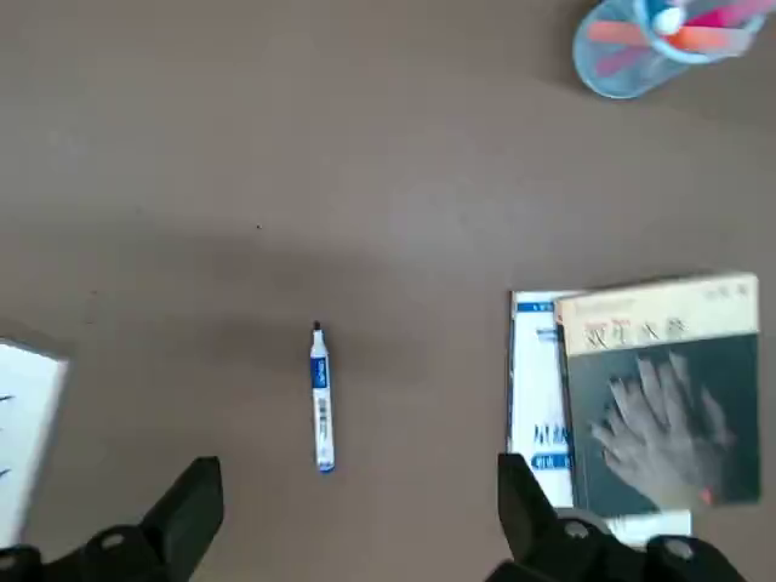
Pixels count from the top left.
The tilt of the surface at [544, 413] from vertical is 87°.
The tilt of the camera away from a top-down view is 6°.
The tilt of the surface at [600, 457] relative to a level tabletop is 5°.
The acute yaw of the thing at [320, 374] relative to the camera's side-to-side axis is 89°.
